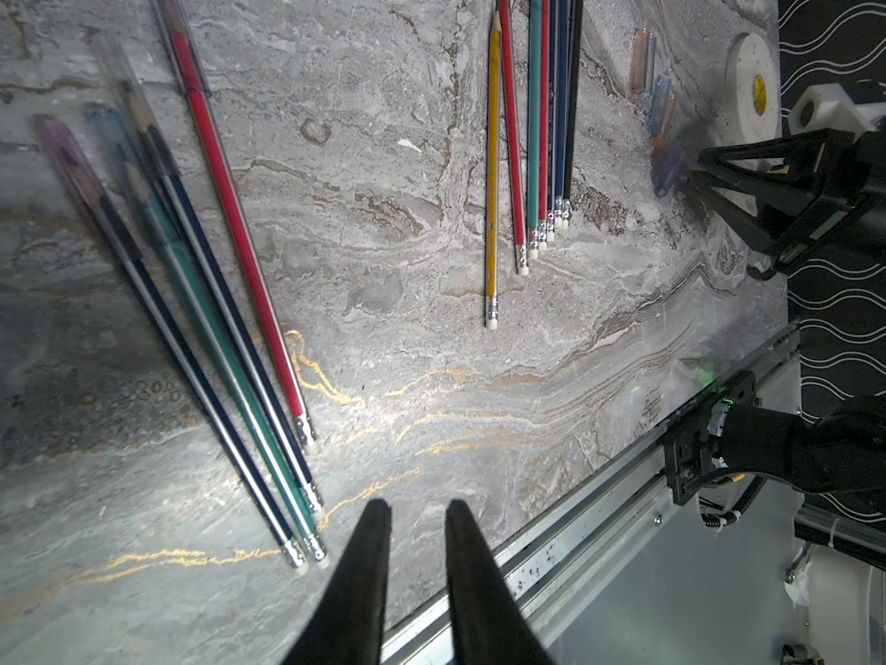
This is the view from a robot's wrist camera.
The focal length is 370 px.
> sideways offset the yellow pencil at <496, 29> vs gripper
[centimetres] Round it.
5 right
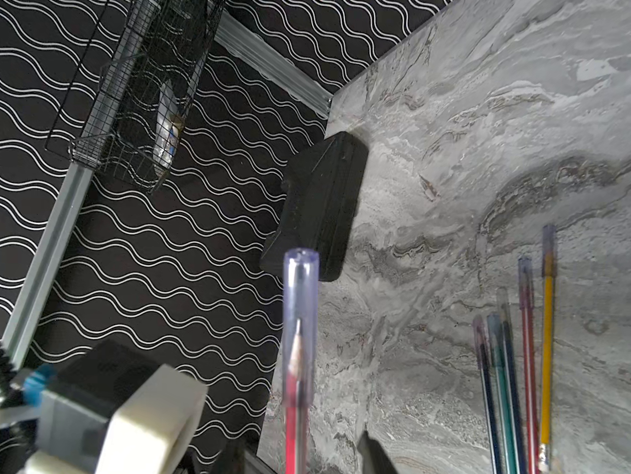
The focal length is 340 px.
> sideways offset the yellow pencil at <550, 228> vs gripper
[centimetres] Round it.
22 right
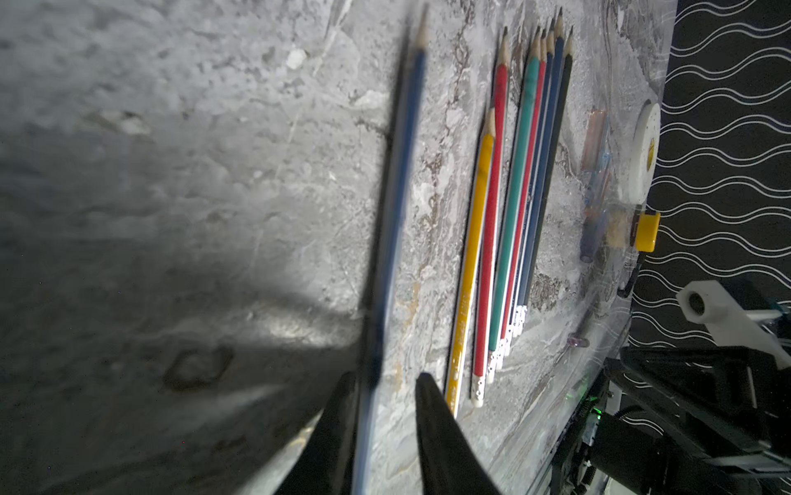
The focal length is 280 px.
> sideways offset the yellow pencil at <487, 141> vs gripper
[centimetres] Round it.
5 right
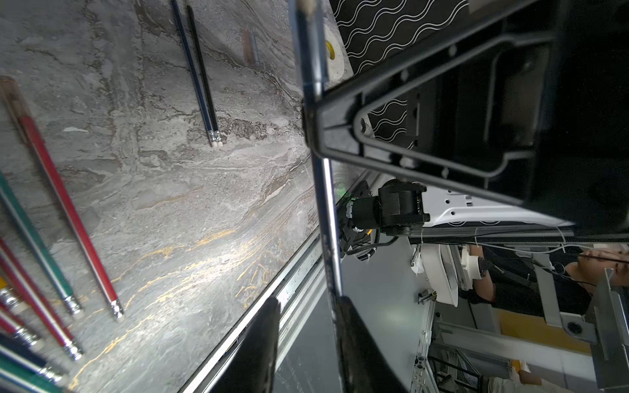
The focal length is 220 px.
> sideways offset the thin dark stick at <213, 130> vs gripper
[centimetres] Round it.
12 left
